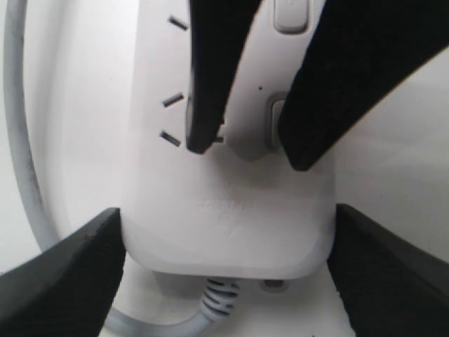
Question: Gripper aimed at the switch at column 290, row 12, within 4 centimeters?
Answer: Nope.

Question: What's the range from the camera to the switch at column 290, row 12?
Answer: ~11.9 centimeters.

